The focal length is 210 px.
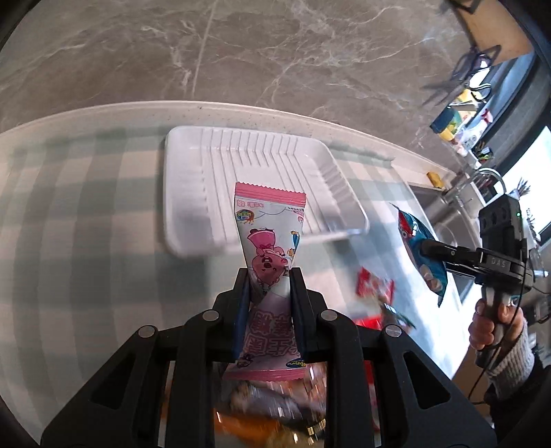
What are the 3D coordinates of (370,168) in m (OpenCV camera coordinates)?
(0.244, -0.131, 0.463)

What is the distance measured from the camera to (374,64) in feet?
0.871

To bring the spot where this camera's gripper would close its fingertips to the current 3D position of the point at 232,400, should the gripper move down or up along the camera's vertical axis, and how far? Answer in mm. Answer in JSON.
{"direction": "down", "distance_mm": 107}

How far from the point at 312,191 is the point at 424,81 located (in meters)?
0.380

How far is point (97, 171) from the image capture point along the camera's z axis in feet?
0.708

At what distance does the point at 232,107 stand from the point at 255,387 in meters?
0.353

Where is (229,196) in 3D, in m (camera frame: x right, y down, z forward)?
(-0.051, -0.033, 0.273)

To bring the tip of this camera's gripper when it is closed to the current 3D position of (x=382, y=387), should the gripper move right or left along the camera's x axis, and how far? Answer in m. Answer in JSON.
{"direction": "right", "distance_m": 0.037}

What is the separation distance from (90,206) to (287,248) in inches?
9.60

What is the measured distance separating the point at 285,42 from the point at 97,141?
31.2 cm

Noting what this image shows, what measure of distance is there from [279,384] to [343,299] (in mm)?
142

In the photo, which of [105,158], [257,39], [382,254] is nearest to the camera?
[257,39]

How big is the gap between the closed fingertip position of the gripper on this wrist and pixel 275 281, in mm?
31

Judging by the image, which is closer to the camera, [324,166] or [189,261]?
[189,261]

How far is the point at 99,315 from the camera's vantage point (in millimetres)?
145

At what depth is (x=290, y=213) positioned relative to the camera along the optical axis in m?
0.113

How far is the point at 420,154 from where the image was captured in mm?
575

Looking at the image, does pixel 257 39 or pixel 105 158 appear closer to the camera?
pixel 257 39

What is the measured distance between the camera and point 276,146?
0.349 m

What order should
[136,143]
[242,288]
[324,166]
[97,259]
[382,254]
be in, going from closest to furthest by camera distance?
[242,288]
[97,259]
[136,143]
[382,254]
[324,166]

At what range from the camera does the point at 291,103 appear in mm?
323

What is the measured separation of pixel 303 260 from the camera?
0.863 feet

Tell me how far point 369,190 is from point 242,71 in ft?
1.075

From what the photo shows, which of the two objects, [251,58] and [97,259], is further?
[251,58]

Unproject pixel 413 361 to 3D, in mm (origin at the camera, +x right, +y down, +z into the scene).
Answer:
(48, 46, 48)

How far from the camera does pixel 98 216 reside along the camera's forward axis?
0.629 ft

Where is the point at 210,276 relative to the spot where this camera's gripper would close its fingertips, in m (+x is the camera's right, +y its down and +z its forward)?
(-0.061, 0.022, 0.082)
